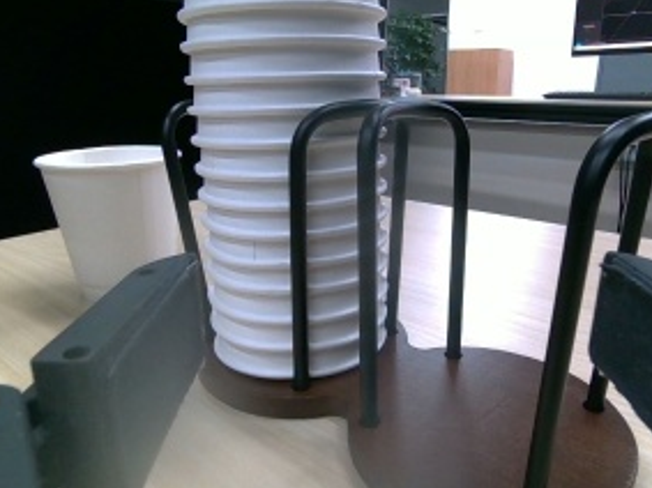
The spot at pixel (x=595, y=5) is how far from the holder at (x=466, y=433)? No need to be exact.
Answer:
Around 176 cm, point to point.
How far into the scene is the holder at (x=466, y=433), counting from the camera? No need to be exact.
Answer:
Approximately 18 cm.
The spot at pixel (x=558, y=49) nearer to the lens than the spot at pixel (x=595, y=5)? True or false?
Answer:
false
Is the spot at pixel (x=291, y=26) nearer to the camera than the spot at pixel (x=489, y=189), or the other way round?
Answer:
the spot at pixel (x=291, y=26)
